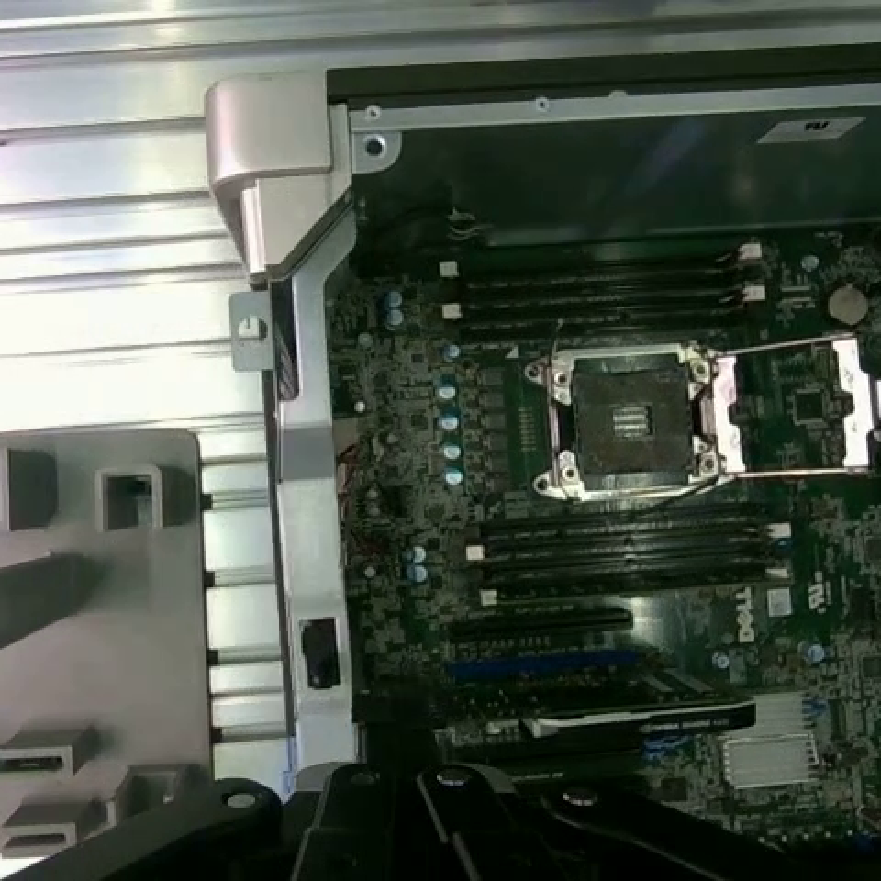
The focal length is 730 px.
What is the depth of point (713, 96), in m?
0.214
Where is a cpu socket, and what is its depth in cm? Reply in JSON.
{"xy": [628, 432], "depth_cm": 35.8}
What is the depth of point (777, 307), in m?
0.365
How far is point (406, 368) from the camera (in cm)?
36.0
